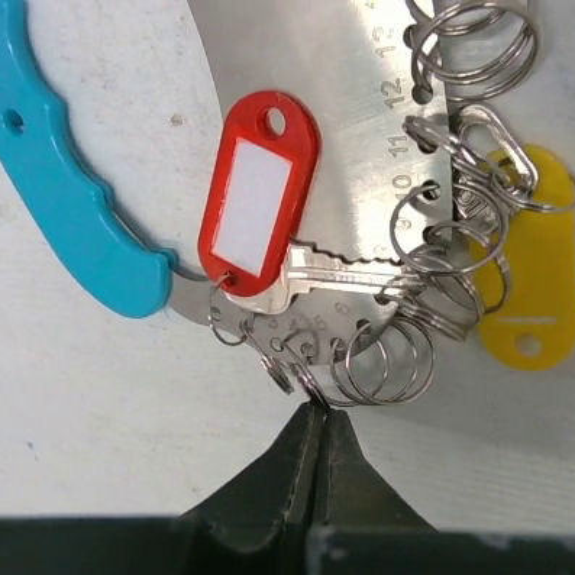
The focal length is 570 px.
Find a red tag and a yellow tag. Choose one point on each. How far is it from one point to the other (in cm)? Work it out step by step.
Red tag: pixel (268, 145), depth ~ 12.1 cm
Yellow tag: pixel (532, 333), depth ~ 12.9 cm
Offset in the image plane ~ 7.1 cm
Depth offset = 12.9 - 12.1 = 0.8 cm
Straight-line distance = sqrt(offset in the image plane**2 + depth offset**2) = sqrt(7.1**2 + 0.8**2) = 7.1 cm
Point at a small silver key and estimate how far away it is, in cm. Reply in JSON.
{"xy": [307, 271], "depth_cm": 13.2}
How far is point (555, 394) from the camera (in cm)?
13.9
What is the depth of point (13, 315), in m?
0.19
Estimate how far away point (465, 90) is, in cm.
11.2
